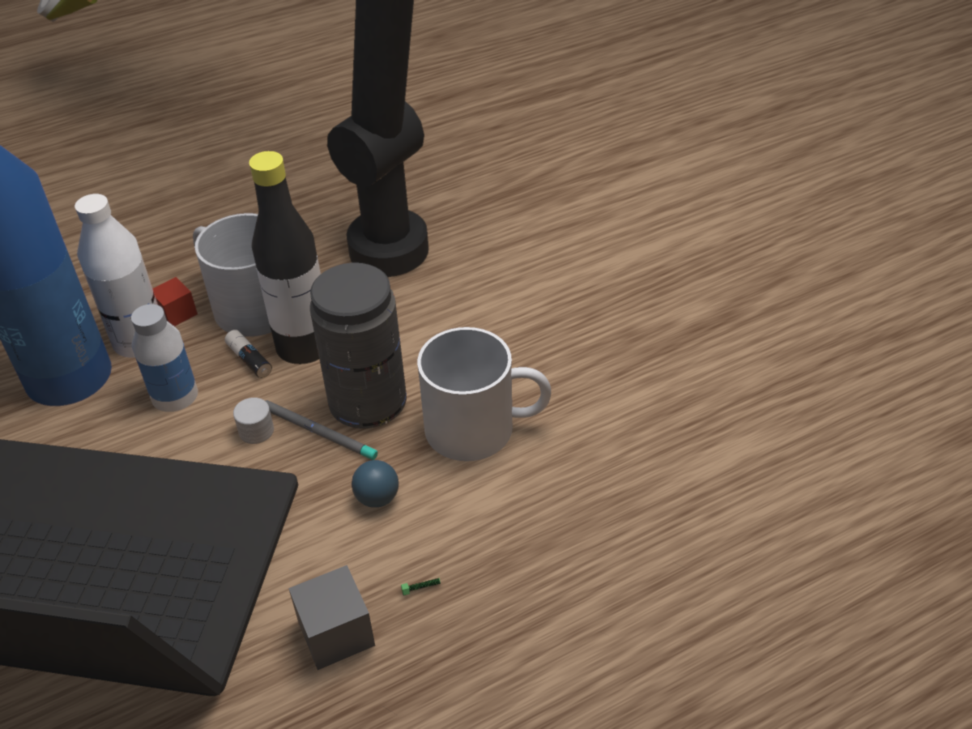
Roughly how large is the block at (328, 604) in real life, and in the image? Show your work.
Real size ≈ 6.9 cm
Endpoints: (317, 576), (349, 656)
Size in pixels = √((349 - 317)² + (656 - 576)²) = 86 px
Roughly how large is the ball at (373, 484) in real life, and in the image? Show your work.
Real size ≈ 4.2 cm
Endpoints: (358, 500), (392, 466)
Size in pixels = √((392 - 358)² + (500 - 466)²) = 48 px
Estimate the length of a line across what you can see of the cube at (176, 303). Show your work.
Real size ≈ 4.5 cm
Endpoints: (166, 282), (185, 320)
Size in pixels = √((185 - 166)² + (320 - 282)²) = 42 px
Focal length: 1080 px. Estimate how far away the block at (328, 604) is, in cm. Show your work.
Depth = focal length · real size / size in pixels = 1080 · 6.9 / 86 = 86.7 cm
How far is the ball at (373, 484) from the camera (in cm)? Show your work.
Depth = focal length · real size / size in pixels = 1080 · 4.2 / 48 = 94.5 cm
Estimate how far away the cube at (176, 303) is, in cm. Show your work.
Depth = focal length · real size / size in pixels = 1080 · 4.5 / 42 = 115.7 cm
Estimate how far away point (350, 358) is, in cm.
98.0
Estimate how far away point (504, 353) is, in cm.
100.4
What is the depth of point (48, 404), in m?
1.088
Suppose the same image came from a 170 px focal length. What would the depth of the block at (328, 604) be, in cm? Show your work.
Depth = focal length · real size / size in pixels = 170 · 6.9 / 86 = 13.6 cm
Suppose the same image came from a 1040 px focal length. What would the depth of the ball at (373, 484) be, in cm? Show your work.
Depth = focal length · real size / size in pixels = 1040 · 4.2 / 48 = 91.0 cm
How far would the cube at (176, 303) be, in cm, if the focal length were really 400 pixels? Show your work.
Depth = focal length · real size / size in pixels = 400 · 4.5 / 42 = 42.9 cm
